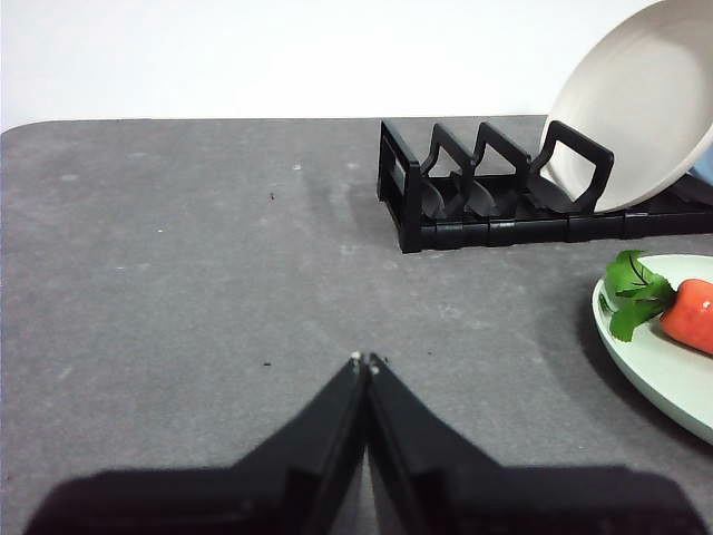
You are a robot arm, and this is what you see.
1. I need to know which of the spot at [648, 266] and the cream plate at [641, 106] is farther from the camera.
cream plate at [641, 106]
2. Find which of the spot at [432, 352] and the spot at [331, 211] lies farther from the camera.
spot at [331, 211]
3. does the spot at [363, 91] sit further than 1 metre away from the lens
nope
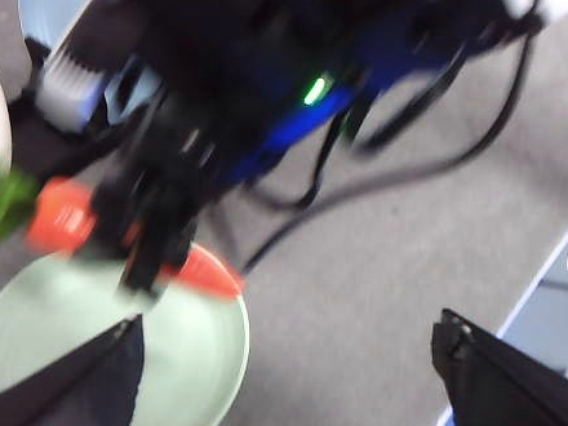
4. I need to know which of the plate at [177, 355] and the carrot at [76, 220] is farther from the camera.
plate
5. Find which of the spot at [470, 0] and the spot at [12, 313] lies farther from the camera.
spot at [12, 313]
6. does the spot at [13, 114] sit further than 0.9 metres away from the lens
nope
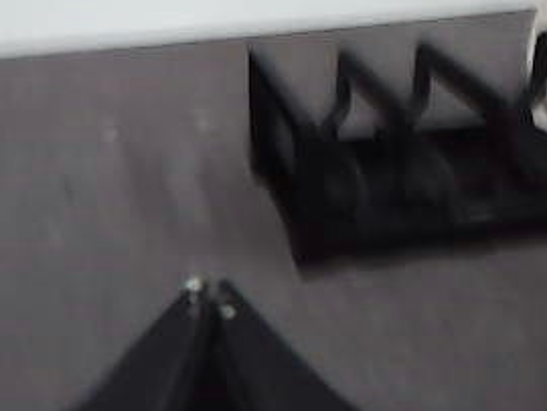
7. I need to know which of the spot at [199, 23] and the spot at [31, 148] is farther from the camera.
spot at [199, 23]
8. Find which of the spot at [144, 23] and the spot at [207, 310] lies farther from the camera.
spot at [144, 23]
9. does the spot at [321, 405] sit further than 0.2 metres away from the lens
nope
